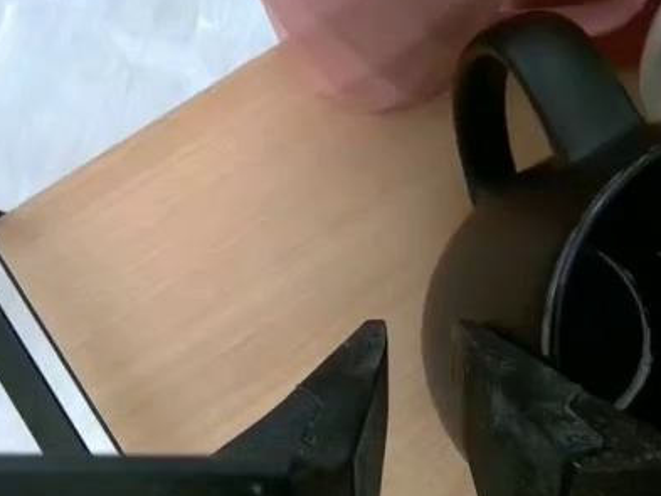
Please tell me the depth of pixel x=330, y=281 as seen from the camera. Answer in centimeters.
20.2 centimeters.
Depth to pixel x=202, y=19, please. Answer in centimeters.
37.1 centimeters.
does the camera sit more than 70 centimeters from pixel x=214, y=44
No.
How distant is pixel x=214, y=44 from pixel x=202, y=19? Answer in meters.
0.019 meters.
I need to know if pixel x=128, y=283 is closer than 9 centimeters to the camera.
No.
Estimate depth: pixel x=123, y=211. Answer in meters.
0.207 meters.
